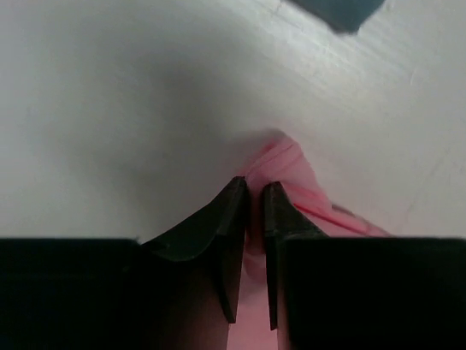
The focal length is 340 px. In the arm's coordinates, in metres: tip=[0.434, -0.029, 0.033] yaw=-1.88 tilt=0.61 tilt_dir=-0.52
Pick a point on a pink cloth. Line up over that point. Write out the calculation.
Pink cloth: pixel (282, 162)
Where the gripper would land: (253, 178)
Offset right in the picture ≈ 0.015 m
Offset up in the picture ≈ 0.005 m
Picture right, in the arm's axes = (cos(yaw), sin(yaw)) = (cos(-1.88), sin(-1.88)) = (-0.304, -0.953)
Picture up, in the arm's axes = (-sin(yaw), cos(yaw)) = (0.953, -0.304)
Move = offset right * picture right + offset up * picture up = 0.015 * (-0.304, -0.953) + 0.005 * (0.953, -0.304) = (0.000, -0.016) m
Target = tip + move = (0.434, -0.029) + (0.000, -0.016) = (0.434, -0.045) m
Length of the move = sqrt(0.000^2 + (-0.016)^2) = 0.016 m
Lined up before moving (within 0.02 m)? 0.016 < 0.02, so yes
